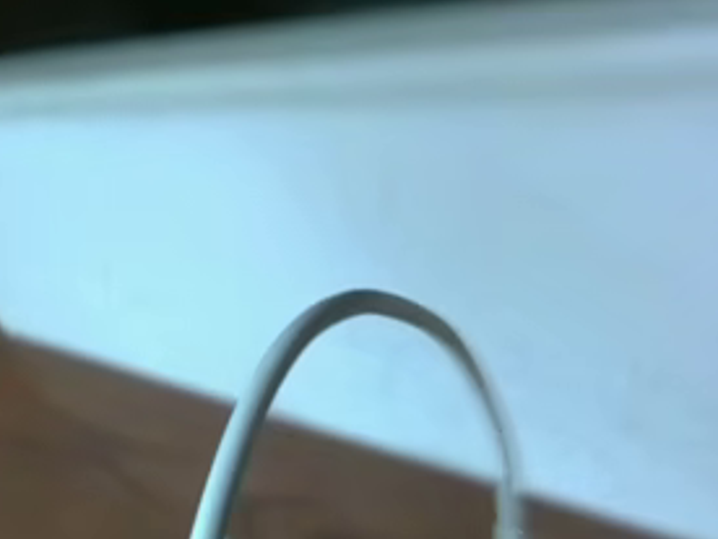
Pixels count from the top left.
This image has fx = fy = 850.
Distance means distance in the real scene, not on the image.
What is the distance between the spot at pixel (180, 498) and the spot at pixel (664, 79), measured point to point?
Somewhere around 560 mm.
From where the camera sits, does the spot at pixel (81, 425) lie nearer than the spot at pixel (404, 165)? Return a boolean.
false
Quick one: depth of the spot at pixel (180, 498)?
It's 775 mm away.
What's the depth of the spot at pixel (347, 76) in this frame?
About 485 mm from the camera.
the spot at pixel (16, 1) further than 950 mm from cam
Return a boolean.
false
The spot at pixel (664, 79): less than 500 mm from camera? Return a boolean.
true
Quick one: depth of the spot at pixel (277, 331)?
Around 699 mm.
